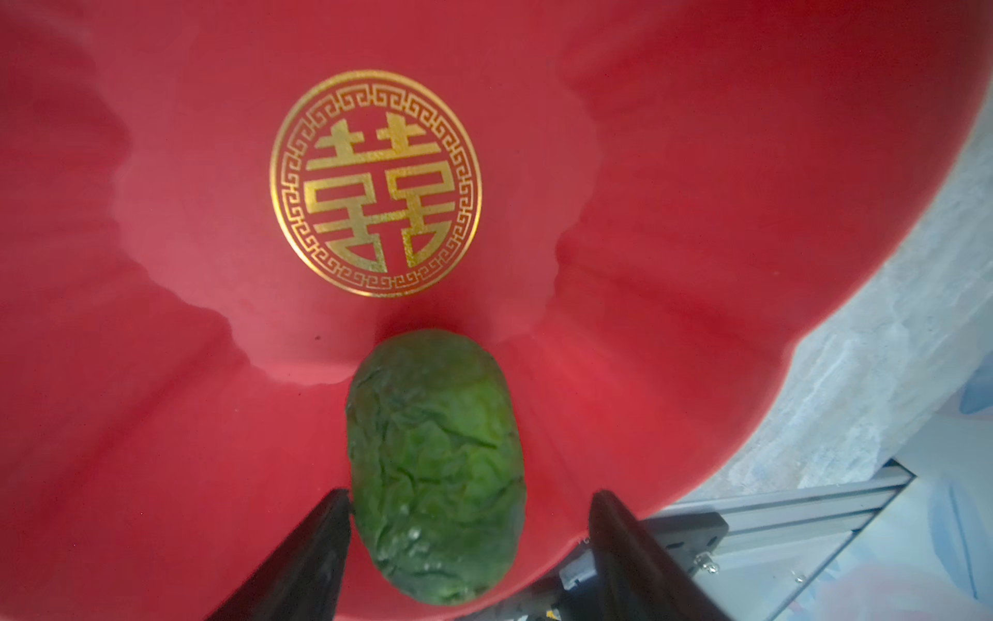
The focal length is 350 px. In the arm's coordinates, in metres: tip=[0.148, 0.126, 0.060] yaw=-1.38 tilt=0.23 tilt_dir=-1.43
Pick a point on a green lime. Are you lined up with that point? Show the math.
Green lime: pixel (435, 462)
Going straight down, the gripper lands at: (478, 509)
Offset right in the picture ≈ -0.011 m
Offset up in the picture ≈ 0.016 m
Picture right, in the arm's axes = (cos(yaw), sin(yaw)) = (cos(-1.38), sin(-1.38)) = (0.190, -0.982)
Picture up, in the arm's axes = (-sin(yaw), cos(yaw)) = (0.982, 0.190)
Move = offset right * picture right + offset up * picture up = -0.011 * (0.190, -0.982) + 0.016 * (0.982, 0.190) = (0.014, 0.014) m
Goal = tip + move = (0.148, 0.126) + (0.014, 0.014) = (0.162, 0.140) m
Length of the move = sqrt(0.014^2 + 0.014^2) = 0.01980 m
Lined up (within 0.02 m)? 0.01980 < 0.02, so yes
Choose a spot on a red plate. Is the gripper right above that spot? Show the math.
Red plate: pixel (160, 376)
Going straight down, the gripper lands at: (478, 509)
Offset right in the picture ≈ -0.089 m
Offset up in the picture ≈ 0.023 m
Picture right, in the arm's axes = (cos(yaw), sin(yaw)) = (cos(-1.38), sin(-1.38)) = (0.190, -0.982)
Picture up, in the arm's axes = (-sin(yaw), cos(yaw)) = (0.982, 0.190)
Move = offset right * picture right + offset up * picture up = -0.089 * (0.190, -0.982) + 0.023 * (0.982, 0.190) = (0.006, 0.092) m
Goal = tip + move = (0.148, 0.126) + (0.006, 0.092) = (0.154, 0.218) m
Length of the move = sqrt(0.006^2 + 0.092^2) = 0.092 m
Lined up (within 0.02 m)? 0.092 >= 0.02, so no
